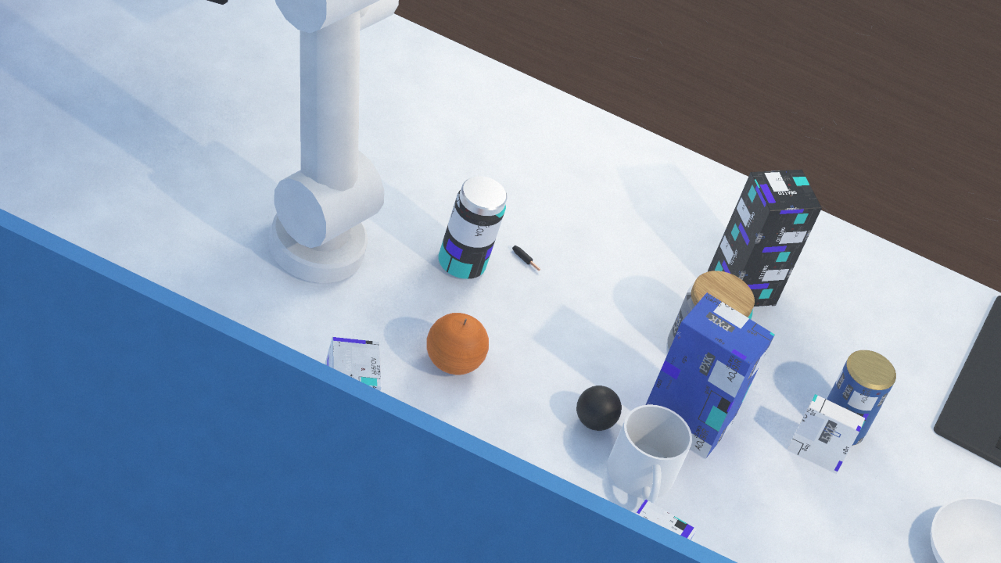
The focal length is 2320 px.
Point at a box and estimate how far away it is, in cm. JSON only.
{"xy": [826, 433], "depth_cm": 292.1}
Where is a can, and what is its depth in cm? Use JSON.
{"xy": [863, 386], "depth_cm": 290.9}
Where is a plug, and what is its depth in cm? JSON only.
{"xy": [525, 256], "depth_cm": 308.0}
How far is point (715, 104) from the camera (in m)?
4.469
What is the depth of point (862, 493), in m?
2.945
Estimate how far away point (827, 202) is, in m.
4.349
